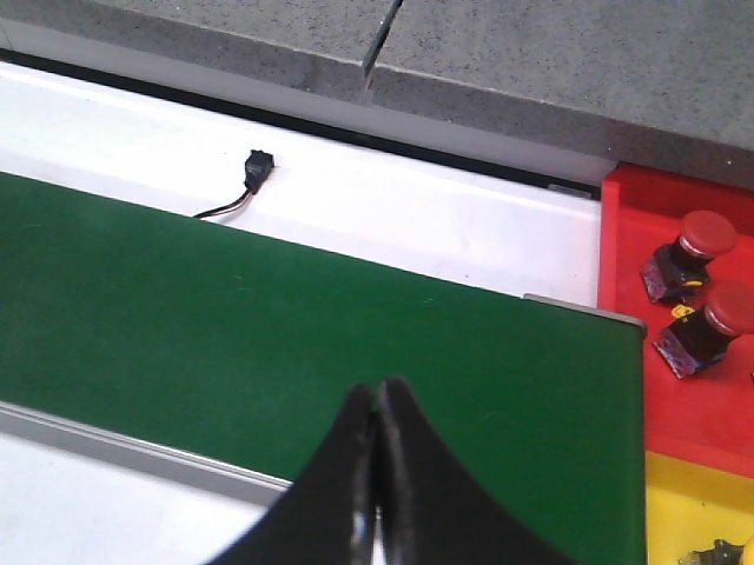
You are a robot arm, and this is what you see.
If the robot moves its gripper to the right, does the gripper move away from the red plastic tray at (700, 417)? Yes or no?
No.
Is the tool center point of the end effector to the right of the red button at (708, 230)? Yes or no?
No.
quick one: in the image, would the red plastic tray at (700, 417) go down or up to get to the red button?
up
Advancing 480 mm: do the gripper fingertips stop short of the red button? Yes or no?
No.
